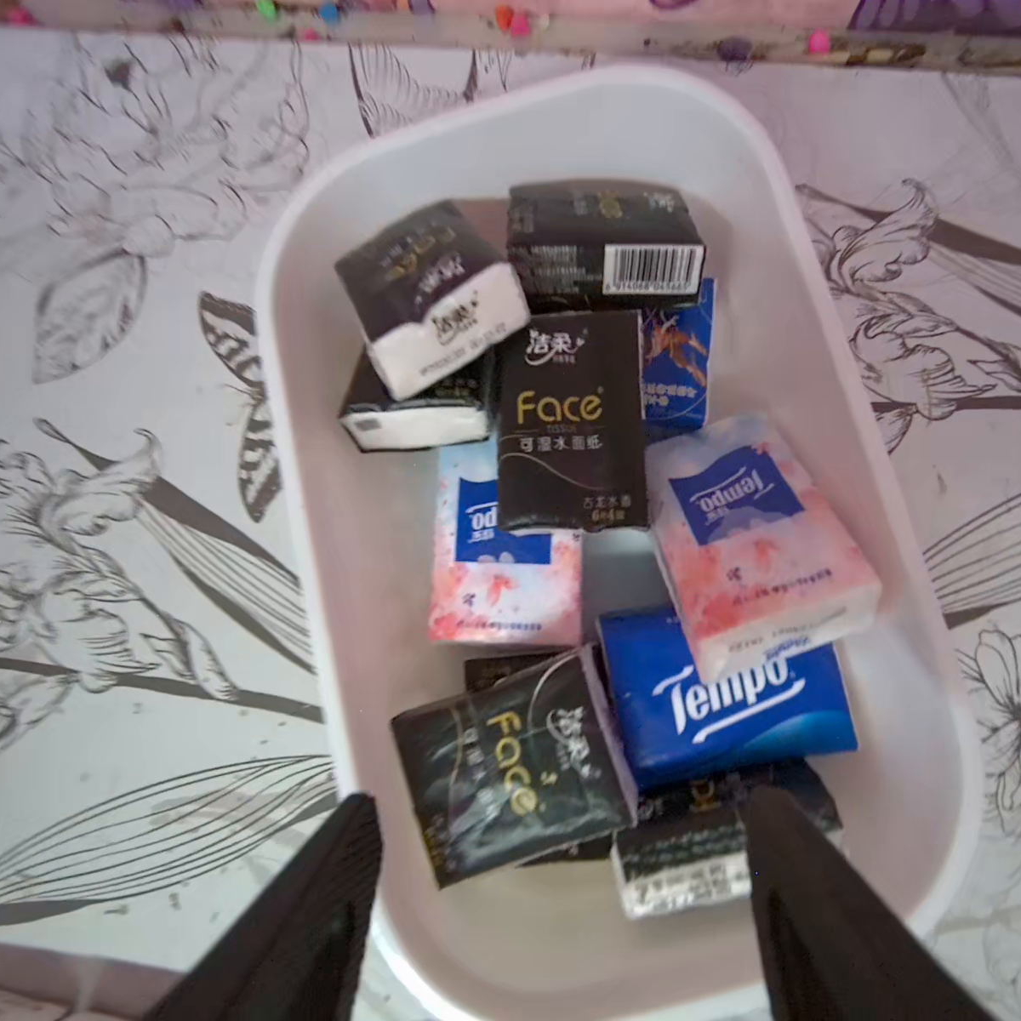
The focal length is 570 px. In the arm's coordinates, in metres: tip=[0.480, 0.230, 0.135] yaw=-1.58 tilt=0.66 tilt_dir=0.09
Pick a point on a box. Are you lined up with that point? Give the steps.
Box: at (337, 531)
Spot straight below the gripper: (582, 739)
Offset right in the image ≈ -0.076 m
Offset up in the image ≈ 0.056 m
Image right, in the arm's axes = (cos(yaw), sin(yaw)) = (cos(-1.58), sin(-1.58)) = (-0.009, -1.000)
Image up, in the arm's axes = (-sin(yaw), cos(yaw)) = (1.000, -0.009)
Move = offset right × image right + offset up × image up = -0.076 × (-0.009, -1.000) + 0.056 × (1.000, -0.009) = (0.057, 0.075) m
Target = tip + move = (0.480, 0.230) + (0.057, 0.075) = (0.537, 0.305) m
Length of the move = √(0.057² + 0.075²) = 0.094 m
Lined up (within 0.02 m)? 0.094 ≥ 0.02, so no
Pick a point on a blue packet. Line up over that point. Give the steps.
Blue packet: at (725, 706)
Spot straight below the gripper: (582, 739)
Offset right in the image ≈ 0.044 m
Offset up in the image ≈ 0.007 m
Image right, in the arm's axes = (cos(yaw), sin(yaw)) = (cos(-1.58), sin(-1.58)) = (-0.009, -1.000)
Image up, in the arm's axes = (-sin(yaw), cos(yaw)) = (1.000, -0.009)
Move = offset right × image right + offset up × image up = 0.044 × (-0.009, -1.000) + 0.007 × (1.000, -0.009) = (0.007, -0.044) m
Target = tip + move = (0.480, 0.230) + (0.007, -0.044) = (0.487, 0.186) m
Length of the move = √(0.007² + (-0.044)²) = 0.045 m
Already lined up (within 0.02 m)? 0.045 ≥ 0.02, so no
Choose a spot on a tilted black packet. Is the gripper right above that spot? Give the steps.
Tilted black packet: at (511, 767)
Spot straight below the gripper: (582, 739)
Offset right in the image ≈ -0.021 m
Offset up in the image ≈ -0.007 m
Image right, in the arm's axes = (cos(yaw), sin(yaw)) = (cos(-1.58), sin(-1.58)) = (-0.009, -1.000)
Image up, in the arm's axes = (-sin(yaw), cos(yaw)) = (1.000, -0.009)
Move = offset right × image right + offset up × image up = -0.021 × (-0.009, -1.000) + (-0.007) × (1.000, -0.009) = (-0.007, 0.021) m
Target = tip + move = (0.480, 0.230) + (-0.007, 0.021) = (0.473, 0.251) m
Length of the move = √((-0.007)² + 0.021²) = 0.022 m
Lined up (within 0.02 m)? 0.022 ≥ 0.02, so no
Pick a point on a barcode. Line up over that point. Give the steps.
Barcode: at (649, 265)
Spot straight below the gripper: (582, 739)
Offset right in the image ≈ 0.021 m
Offset up in the image ≈ 0.135 m
Image right, in the arm's axes = (cos(yaw), sin(yaw)) = (cos(-1.58), sin(-1.58)) = (-0.009, -1.000)
Image up, in the arm's axes = (-sin(yaw), cos(yaw)) = (1.000, -0.009)
Move = offset right × image right + offset up × image up = 0.021 × (-0.009, -1.000) + 0.135 × (1.000, -0.009) = (0.135, -0.022) m
Target = tip + move = (0.480, 0.230) + (0.135, -0.022) = (0.615, 0.208) m
Length of the move = √(0.135² + (-0.022)²) = 0.137 m
Already lined up (within 0.02 m)? 0.137 ≥ 0.02, so no
